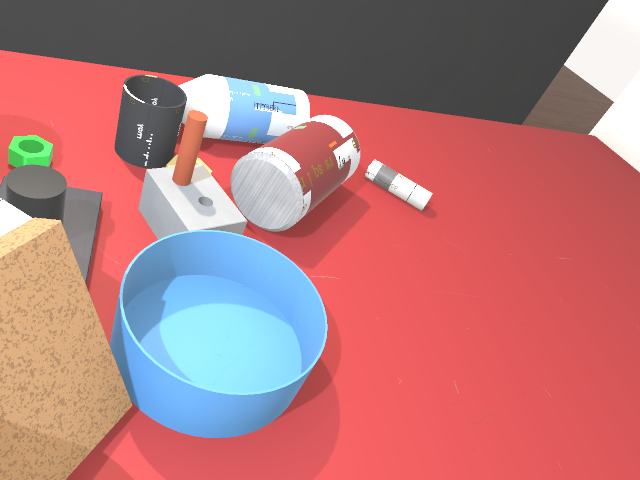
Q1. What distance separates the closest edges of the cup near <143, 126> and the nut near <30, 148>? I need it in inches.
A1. 2.0 inches

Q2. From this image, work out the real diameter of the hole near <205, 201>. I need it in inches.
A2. 0.4 inches

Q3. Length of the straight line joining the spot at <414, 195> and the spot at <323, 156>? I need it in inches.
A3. 5.7 inches

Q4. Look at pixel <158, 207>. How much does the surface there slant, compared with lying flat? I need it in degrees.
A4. 90°

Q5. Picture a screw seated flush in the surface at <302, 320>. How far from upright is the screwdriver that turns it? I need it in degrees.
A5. 90°

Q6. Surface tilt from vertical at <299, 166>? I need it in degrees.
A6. 66°

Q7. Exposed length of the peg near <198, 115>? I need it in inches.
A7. 2.1 inches

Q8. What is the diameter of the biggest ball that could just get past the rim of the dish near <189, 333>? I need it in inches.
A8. 4.6 inches

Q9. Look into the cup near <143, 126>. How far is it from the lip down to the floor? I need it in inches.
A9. 2.1 inches

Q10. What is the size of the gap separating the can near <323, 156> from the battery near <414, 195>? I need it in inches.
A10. 1.7 inches

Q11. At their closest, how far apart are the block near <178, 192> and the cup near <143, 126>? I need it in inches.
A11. 1.7 inches

